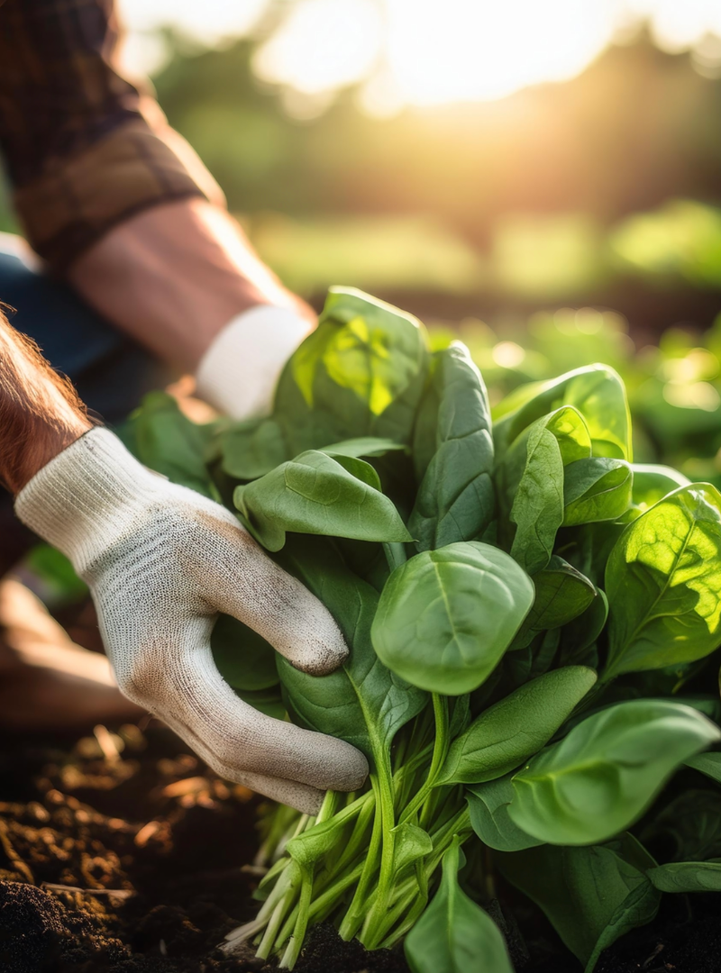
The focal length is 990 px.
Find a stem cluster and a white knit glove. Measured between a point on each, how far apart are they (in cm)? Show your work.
Stem cluster: pixel (364, 851), depth ≈ 47.4 cm
White knit glove: pixel (179, 607), depth ≈ 46.8 cm
Gap across the image ≈ 14.7 cm
Depth gap = 47.4 - 46.8 = 0.6 cm
Distance = √(gap across the image² + depth gap²) = √(14.7² + 0.6²) = 14.7 cm
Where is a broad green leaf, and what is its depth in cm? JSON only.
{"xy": [361, 676], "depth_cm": 45.2}
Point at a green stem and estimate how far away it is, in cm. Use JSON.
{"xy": [436, 756], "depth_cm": 43.9}
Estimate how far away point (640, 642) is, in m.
0.461
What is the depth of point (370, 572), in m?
0.481
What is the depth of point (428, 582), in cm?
39.9
